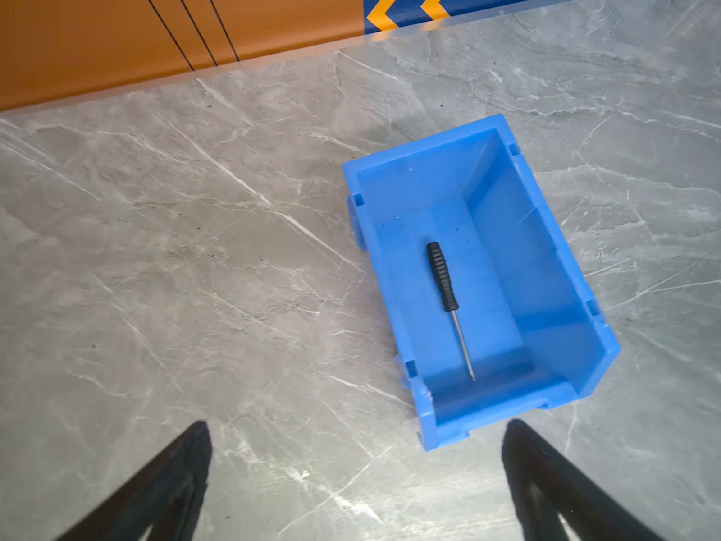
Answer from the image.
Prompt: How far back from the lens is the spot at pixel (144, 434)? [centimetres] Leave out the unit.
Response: 33.3

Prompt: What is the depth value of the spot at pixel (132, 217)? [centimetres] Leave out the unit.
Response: 39.6

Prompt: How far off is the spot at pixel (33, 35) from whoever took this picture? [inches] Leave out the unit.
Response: 15.4

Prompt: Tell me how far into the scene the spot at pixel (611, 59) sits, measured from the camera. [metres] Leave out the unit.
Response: 0.410

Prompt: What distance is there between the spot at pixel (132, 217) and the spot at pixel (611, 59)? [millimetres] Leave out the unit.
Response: 676

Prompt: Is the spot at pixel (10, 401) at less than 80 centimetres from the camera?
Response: yes

